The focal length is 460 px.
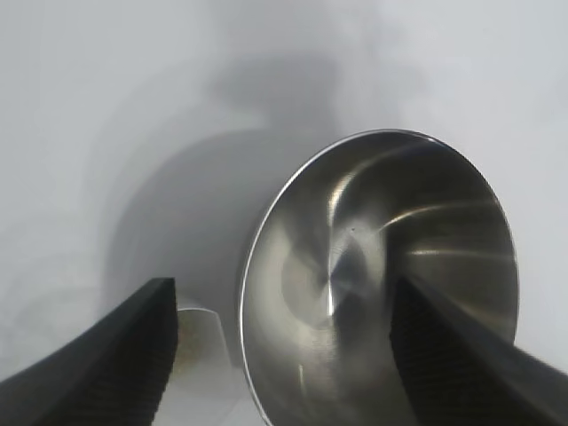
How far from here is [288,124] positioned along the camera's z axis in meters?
0.367

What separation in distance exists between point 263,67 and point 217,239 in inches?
5.46

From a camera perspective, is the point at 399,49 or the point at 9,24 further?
the point at 399,49

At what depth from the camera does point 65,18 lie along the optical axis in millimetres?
302

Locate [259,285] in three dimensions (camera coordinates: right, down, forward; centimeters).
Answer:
(-2.2, 6.2, 33.6)

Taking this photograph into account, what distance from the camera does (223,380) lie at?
334 millimetres

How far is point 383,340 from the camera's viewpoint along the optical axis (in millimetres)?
350

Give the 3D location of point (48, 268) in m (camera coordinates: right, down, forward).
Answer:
(-0.153, 0.043, 0.293)

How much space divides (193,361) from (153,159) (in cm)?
14.4

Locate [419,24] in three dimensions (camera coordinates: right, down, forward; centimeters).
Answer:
(12.0, -16.4, 42.7)

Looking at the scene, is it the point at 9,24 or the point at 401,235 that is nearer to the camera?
the point at 9,24

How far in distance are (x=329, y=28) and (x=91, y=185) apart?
0.229 metres

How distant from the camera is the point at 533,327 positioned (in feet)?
1.465

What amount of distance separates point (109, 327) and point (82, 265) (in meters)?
0.233

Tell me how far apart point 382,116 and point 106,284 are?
25.8 centimetres

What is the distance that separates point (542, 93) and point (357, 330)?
1.030 feet

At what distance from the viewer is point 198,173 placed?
0.335 m

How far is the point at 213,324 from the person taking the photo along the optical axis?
326mm

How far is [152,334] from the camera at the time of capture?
10.2cm

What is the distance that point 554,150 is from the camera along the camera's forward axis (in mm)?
473

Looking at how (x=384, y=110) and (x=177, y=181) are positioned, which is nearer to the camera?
(x=177, y=181)
